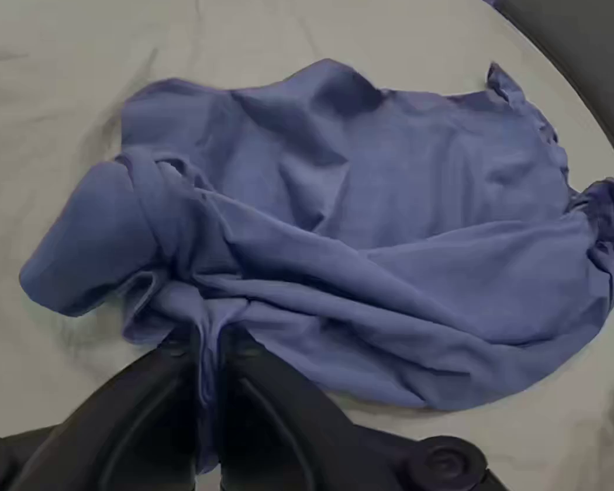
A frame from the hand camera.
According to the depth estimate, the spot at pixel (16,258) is 13.5 centimetres from the camera.
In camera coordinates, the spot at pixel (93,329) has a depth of 14.1 centimetres.
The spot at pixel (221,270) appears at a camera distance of 16.0 centimetres.
